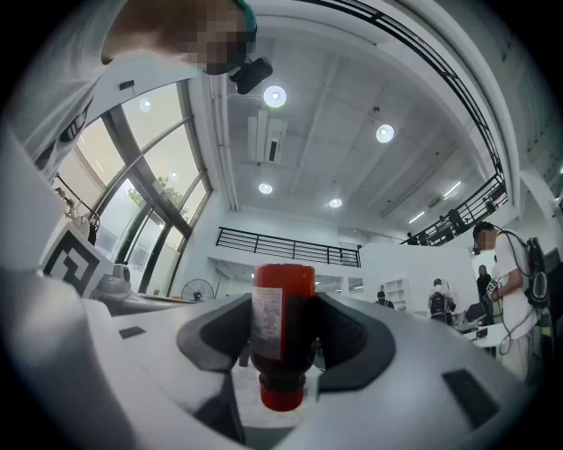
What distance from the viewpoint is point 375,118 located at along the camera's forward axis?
3.095m

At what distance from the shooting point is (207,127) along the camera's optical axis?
8.716 ft

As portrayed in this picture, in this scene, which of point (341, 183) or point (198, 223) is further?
point (341, 183)

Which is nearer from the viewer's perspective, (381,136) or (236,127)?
(381,136)

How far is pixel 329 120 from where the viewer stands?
139.88 inches

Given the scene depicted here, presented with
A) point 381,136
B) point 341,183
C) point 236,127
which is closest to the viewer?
point 381,136

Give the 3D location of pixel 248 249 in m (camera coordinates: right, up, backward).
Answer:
(-1.405, -0.822, -5.177)

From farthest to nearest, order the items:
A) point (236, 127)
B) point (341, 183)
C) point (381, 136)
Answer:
point (341, 183)
point (236, 127)
point (381, 136)

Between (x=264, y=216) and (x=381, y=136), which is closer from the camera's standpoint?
(x=381, y=136)

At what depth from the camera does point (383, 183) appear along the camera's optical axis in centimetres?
514.8

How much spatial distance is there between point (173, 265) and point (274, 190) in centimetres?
516.4

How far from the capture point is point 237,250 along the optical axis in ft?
16.139

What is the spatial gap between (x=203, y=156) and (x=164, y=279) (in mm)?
3660

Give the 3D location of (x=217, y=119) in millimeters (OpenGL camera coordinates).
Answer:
(-1711, 2820, -2678)

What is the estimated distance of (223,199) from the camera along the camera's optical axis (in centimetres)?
507.2

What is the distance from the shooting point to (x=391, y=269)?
3.635m

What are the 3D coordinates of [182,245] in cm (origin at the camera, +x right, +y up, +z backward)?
(-304.1, -51.3, -343.1)

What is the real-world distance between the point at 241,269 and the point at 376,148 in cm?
766.4

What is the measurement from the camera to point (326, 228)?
6.321 metres

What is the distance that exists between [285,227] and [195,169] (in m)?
4.099

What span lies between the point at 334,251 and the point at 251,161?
17.461 feet

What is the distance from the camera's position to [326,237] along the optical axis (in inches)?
238.44

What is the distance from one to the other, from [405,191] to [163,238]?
9486mm
